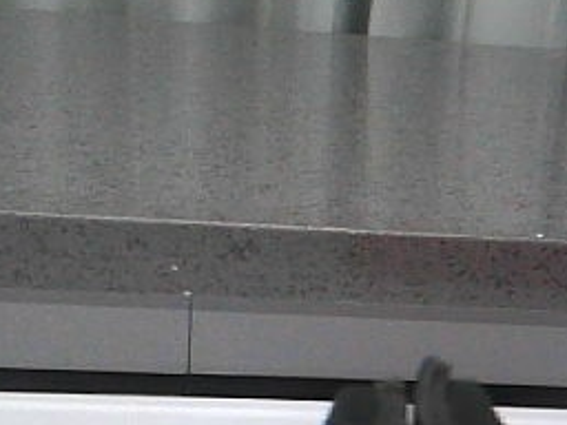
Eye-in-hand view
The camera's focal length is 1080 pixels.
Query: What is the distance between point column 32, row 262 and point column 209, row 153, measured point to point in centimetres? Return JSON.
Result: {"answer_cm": 14.8}
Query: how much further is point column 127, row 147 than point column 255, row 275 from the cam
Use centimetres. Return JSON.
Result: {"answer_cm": 12.2}
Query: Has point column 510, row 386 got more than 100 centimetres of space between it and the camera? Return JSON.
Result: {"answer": false}
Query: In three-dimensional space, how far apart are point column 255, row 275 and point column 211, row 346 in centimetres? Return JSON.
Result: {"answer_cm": 5.2}
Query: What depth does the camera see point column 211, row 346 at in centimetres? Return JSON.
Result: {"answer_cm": 58.3}
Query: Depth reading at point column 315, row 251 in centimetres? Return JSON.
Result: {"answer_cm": 55.2}
